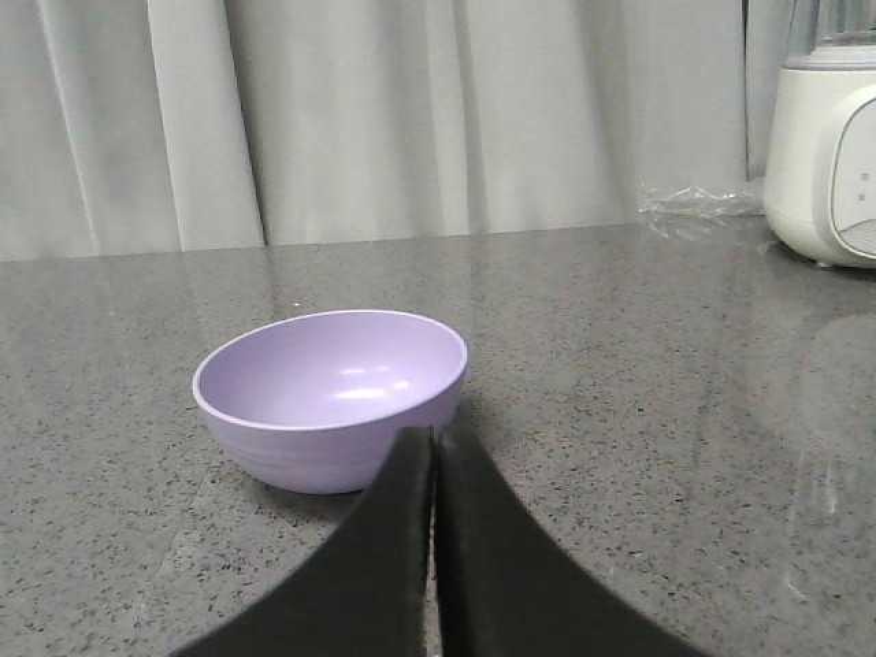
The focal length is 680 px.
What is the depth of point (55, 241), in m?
0.79
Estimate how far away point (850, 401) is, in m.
0.39
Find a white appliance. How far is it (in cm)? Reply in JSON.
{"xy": [819, 185], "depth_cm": 55.5}
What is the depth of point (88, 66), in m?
0.72
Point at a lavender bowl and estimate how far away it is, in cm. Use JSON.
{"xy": [308, 396], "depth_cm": 38.3}
